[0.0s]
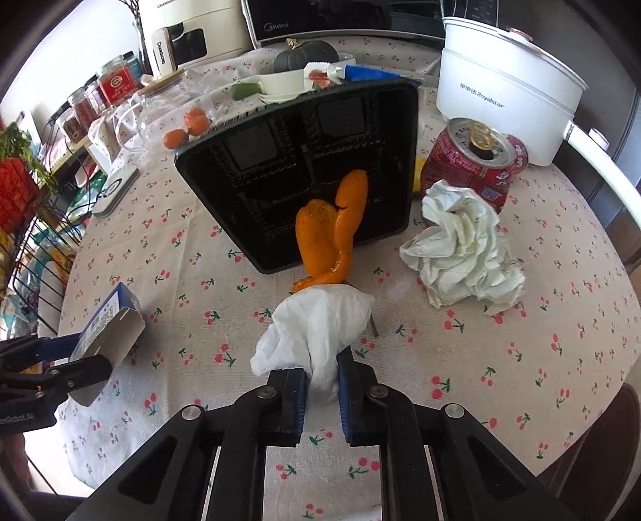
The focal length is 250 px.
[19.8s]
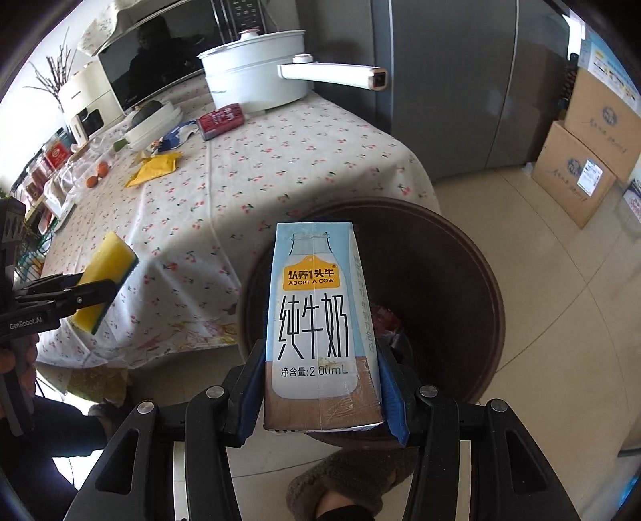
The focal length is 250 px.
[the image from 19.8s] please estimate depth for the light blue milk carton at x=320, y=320 0.11 meters
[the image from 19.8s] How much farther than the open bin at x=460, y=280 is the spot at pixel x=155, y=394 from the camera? 0.21 meters
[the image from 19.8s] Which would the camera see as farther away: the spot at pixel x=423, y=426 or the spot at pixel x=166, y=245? The spot at pixel x=166, y=245
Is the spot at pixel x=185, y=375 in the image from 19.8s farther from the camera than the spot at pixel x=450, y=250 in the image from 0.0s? Yes
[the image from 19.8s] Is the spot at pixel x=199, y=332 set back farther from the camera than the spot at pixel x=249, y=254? Yes
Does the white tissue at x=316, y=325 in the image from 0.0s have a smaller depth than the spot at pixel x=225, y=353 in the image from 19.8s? Yes
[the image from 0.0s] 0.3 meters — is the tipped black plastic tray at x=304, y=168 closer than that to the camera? Yes
